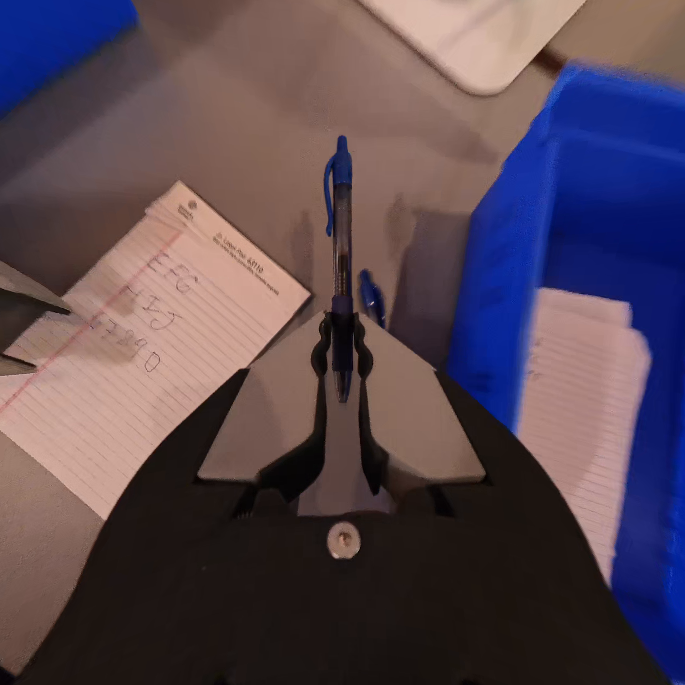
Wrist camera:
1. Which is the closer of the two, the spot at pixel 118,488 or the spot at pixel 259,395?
spot at pixel 259,395
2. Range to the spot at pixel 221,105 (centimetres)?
22.2
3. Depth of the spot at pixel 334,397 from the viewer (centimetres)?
20.7
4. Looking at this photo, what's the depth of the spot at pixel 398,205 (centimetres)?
22.4
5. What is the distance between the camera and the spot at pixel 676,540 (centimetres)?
20.5
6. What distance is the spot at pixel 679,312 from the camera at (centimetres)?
22.6
